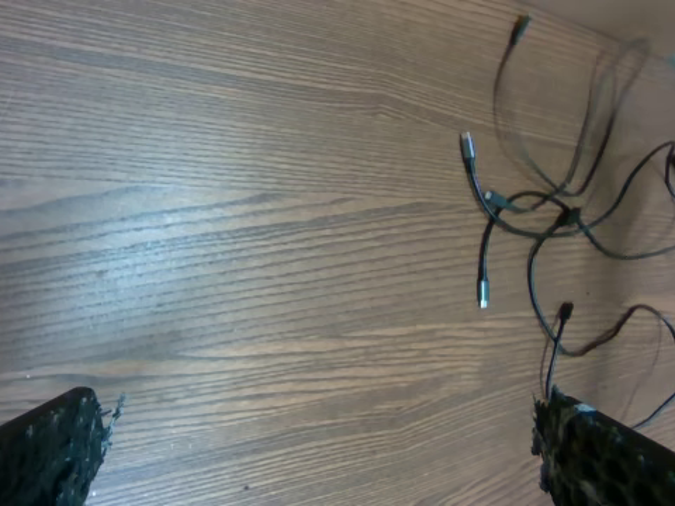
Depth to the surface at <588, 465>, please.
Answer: 8.0 cm.
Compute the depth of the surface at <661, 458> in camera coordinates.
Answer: Looks like 6.7 cm.
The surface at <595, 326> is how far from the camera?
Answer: Estimated at 59.4 cm.
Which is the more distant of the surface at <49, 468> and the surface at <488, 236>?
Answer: The surface at <488, 236>, I'd say.
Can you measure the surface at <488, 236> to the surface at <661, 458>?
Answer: About 44.8 cm apart.
